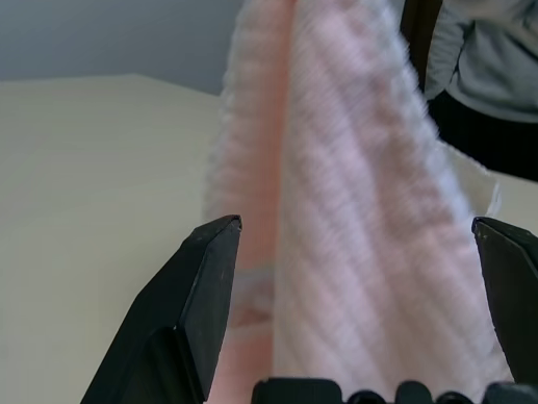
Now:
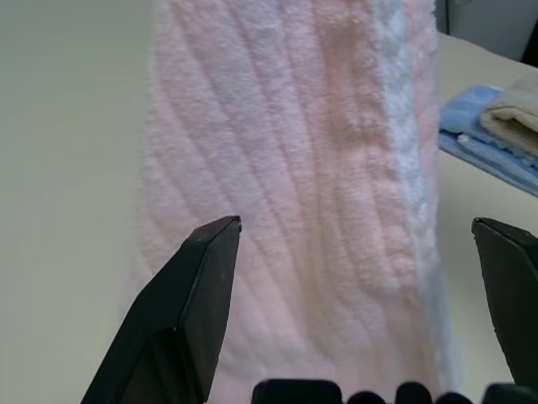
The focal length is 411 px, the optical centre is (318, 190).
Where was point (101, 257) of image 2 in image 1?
[13, 305]
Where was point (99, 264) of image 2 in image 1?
[11, 311]
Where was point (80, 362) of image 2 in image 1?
[4, 398]
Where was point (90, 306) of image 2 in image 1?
[7, 348]
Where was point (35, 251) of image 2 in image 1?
out of view
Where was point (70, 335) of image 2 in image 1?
out of view
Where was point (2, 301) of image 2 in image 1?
out of view
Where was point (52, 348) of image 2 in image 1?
out of view
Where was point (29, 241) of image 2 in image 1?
out of view
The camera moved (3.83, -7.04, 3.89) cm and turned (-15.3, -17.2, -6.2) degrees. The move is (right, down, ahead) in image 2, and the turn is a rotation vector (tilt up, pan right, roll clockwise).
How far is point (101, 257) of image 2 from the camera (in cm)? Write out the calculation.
Match in image 1: (13, 305)
Lens distortion: small
Corrected for the turn = (13, 305) rotated by (15.3, 17.2, 6.2) degrees = (175, 162)
Parallax in y = 162 − 257 = -95 px
Pixels from centre = 162 − 190 = -28 px
Depth = (focal length × move down − pixels from centre × move ahead) / parallax = (411 × (-7.04) − (-28) × 3.89) / (-95) = (-2893.44 − (-108.92)) / (-95) = -2784.52 / (-95) = 29.3 cm
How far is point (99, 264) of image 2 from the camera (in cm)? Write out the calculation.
Match in image 1: (11, 311)
Lens distortion: small
Corrected for the turn = (11, 311) rotated by (15.3, 17.2, 6.2) degrees = (174, 167)
Parallax in y = 167 − 264 = -97 px
Pixels from centre = 167 − 190 = -23 px
Depth = (focal length × move down − pixels from centre × move ahead) / parallax = (411 × (-7.04) − (-23) × 3.89) / (-97) = (-2893.44 − (-89.47)) / (-97) = -2803.97 / (-97) = 28.9 cm
